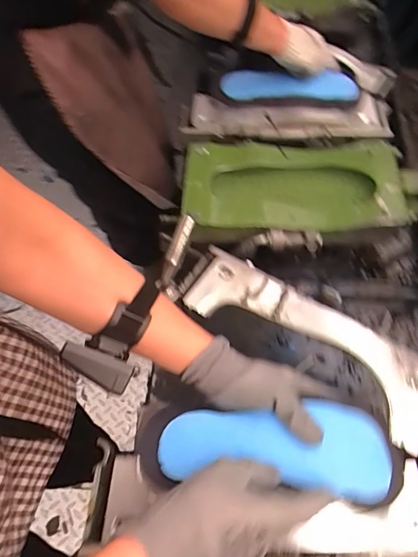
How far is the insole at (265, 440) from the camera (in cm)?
40.4
